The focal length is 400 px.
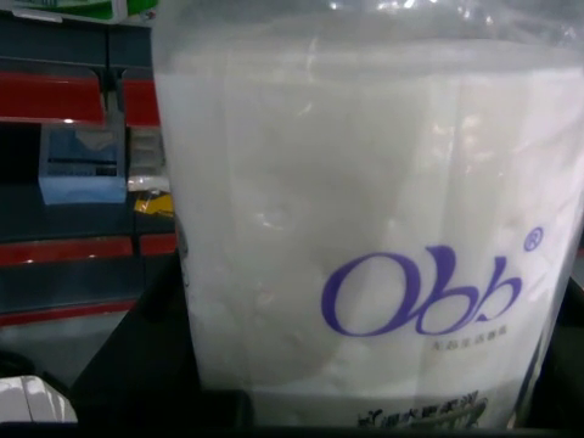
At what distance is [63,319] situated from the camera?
1.037 meters

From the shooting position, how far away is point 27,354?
99.9 centimetres

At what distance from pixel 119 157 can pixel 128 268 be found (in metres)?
0.436

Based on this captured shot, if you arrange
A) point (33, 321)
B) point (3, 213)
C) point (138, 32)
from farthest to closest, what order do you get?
1. point (33, 321)
2. point (3, 213)
3. point (138, 32)

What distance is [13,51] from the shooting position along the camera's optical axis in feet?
0.967

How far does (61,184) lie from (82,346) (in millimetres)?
573

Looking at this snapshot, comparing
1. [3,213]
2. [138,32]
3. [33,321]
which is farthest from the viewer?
[33,321]

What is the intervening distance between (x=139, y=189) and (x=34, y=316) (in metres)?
0.531

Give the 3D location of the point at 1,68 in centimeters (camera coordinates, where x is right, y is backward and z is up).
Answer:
(-20.3, -29.4, 10.6)

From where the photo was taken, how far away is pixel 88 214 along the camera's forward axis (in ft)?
2.209

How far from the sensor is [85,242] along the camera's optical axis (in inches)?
26.41

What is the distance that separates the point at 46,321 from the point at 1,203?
1.646 feet

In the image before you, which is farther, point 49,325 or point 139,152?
point 49,325

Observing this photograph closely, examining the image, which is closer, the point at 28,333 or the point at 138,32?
the point at 138,32

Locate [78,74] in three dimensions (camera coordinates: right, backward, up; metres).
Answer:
(-0.159, -0.309, 0.108)

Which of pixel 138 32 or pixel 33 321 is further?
pixel 33 321

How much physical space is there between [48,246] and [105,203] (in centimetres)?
10.5

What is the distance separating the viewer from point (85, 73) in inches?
12.24

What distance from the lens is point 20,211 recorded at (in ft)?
2.119

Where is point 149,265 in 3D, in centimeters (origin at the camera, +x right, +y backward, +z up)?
(-36.1, -103.5, -11.9)

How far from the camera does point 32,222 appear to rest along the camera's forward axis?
2.125 ft

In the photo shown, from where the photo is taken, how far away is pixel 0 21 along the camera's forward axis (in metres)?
0.299

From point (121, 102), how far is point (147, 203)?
0.390 meters
